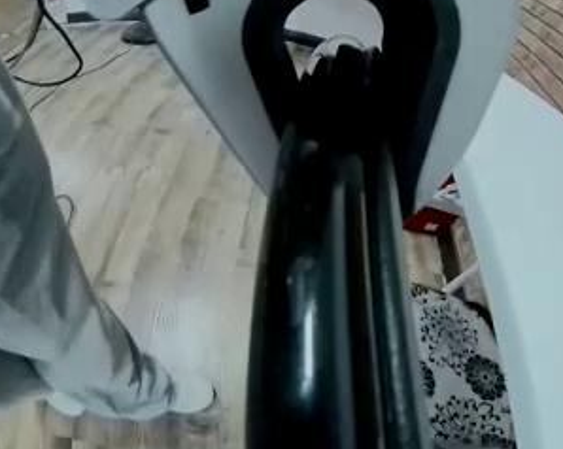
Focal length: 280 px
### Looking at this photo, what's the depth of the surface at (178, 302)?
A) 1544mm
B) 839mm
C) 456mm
B

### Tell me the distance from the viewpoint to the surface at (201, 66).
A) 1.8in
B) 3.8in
B

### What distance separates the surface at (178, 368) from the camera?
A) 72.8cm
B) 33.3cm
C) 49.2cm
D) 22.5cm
A

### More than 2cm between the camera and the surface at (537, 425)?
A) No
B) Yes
B

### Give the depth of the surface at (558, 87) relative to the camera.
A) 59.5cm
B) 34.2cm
A

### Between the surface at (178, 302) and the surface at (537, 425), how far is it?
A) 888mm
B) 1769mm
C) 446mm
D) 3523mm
A

